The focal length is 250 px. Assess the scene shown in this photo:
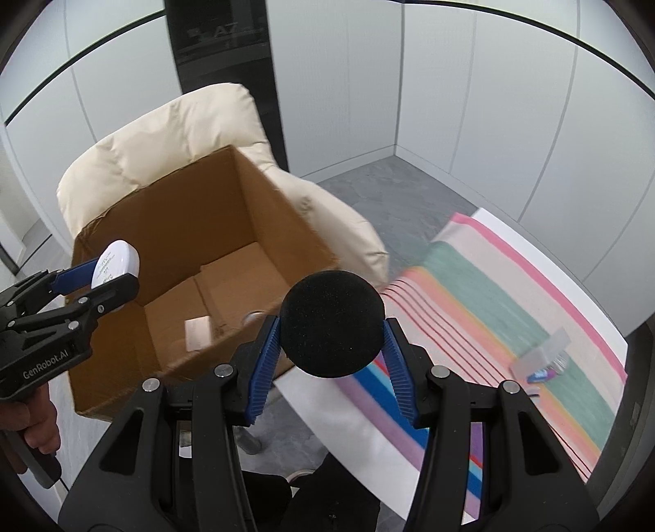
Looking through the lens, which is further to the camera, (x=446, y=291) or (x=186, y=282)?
(x=186, y=282)

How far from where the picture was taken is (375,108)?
47.21 inches

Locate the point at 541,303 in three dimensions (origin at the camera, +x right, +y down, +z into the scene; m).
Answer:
(0.388, 0.082, 0.333)

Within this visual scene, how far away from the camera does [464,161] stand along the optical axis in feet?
3.647

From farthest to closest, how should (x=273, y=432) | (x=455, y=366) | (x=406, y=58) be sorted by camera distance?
(x=406, y=58), (x=273, y=432), (x=455, y=366)

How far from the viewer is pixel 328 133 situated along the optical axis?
116.0 cm

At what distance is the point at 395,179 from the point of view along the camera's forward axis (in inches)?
53.13

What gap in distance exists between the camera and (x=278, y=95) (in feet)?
2.903

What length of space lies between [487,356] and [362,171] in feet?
4.248

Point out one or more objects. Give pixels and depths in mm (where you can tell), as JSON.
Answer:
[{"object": "round black sponge puff", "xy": [332, 323], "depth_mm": 113}, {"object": "striped cloth", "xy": [491, 295], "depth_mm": 355}, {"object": "small beige carton", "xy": [197, 334], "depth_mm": 319}, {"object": "grey floor", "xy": [381, 188], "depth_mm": 1294}, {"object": "clear plastic case", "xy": [540, 354]}]

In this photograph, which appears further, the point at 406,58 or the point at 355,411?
the point at 406,58

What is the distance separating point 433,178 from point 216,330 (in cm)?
139.2

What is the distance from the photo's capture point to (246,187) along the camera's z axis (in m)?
0.375

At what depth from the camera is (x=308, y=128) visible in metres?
1.079

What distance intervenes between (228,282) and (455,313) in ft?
1.273

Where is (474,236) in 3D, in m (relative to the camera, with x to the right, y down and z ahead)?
(0.286, -0.043, 0.437)

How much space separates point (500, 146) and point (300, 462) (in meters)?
1.439

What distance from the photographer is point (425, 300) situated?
1.175ft
